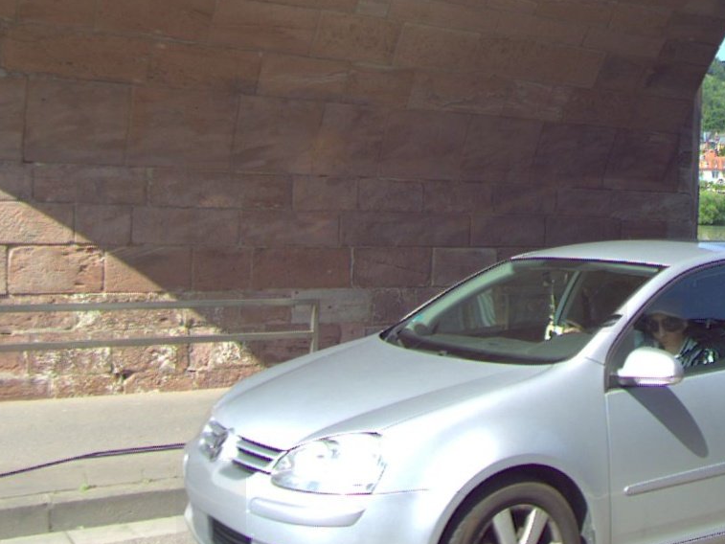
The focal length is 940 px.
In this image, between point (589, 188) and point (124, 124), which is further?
point (589, 188)

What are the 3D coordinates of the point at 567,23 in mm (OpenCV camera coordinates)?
(1793, -2085, 8024)

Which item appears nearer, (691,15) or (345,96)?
(345,96)

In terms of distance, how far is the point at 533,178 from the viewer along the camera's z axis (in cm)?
886

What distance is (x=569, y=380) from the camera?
3.60m

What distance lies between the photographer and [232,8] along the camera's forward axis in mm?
6818

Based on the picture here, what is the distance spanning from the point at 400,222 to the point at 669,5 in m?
3.12

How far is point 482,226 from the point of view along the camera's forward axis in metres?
8.64

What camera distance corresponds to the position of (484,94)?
817 centimetres

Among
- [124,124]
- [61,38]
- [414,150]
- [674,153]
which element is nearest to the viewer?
[61,38]

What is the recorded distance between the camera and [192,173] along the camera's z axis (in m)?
7.36

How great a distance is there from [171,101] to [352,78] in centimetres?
146

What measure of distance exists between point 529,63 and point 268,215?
2638 mm

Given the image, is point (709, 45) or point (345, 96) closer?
point (345, 96)

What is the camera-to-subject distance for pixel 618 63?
28.1 ft

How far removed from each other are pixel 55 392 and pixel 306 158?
2.59m

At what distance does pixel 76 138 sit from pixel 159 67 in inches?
30.5

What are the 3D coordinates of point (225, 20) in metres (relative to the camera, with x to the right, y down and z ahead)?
(-0.98, -1.76, 6.84)

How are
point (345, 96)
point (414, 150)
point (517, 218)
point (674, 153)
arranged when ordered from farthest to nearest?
point (674, 153) > point (517, 218) > point (414, 150) > point (345, 96)

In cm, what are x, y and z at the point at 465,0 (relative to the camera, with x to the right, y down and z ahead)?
(85, -212, 754)

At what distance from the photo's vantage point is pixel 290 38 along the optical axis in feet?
23.5

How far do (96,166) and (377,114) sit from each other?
2.29 m

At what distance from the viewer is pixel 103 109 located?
22.6ft
